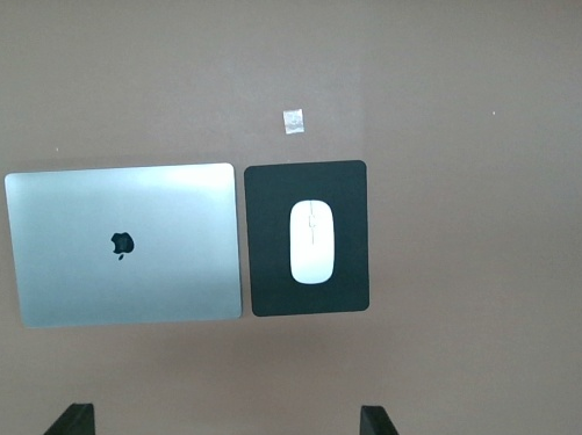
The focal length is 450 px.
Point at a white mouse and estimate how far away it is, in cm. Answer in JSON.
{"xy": [311, 217], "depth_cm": 60.6}
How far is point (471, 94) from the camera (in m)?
0.585
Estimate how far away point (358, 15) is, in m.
0.571
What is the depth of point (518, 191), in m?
0.604
